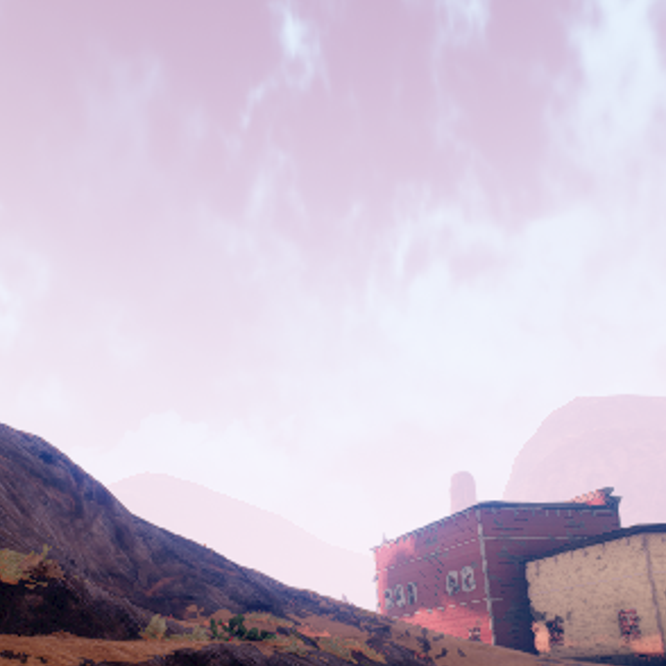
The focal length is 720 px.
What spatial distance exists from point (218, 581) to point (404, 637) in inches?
336

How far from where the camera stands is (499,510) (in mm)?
47379

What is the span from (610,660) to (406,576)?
19.8 m

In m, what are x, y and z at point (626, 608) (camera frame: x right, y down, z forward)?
(15.64, 14.81, 36.43)

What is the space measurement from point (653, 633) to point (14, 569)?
33.8 metres

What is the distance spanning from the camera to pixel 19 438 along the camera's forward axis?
23.7m

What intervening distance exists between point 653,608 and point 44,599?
1310 inches

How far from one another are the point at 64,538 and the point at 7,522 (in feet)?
14.4

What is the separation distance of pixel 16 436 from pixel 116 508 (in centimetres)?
453

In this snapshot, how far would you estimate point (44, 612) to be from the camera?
35.3ft

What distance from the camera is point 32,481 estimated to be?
2130cm

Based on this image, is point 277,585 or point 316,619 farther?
point 277,585

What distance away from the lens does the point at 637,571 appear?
3624 centimetres

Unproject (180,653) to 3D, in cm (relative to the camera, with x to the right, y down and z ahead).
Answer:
(-224, 469, 977)

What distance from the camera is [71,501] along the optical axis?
22.9m

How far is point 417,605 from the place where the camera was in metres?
51.9

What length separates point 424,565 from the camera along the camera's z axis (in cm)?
5190

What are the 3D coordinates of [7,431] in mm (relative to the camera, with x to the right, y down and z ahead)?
(-10701, 3442, 23575)

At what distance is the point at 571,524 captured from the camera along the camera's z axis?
49.1 metres
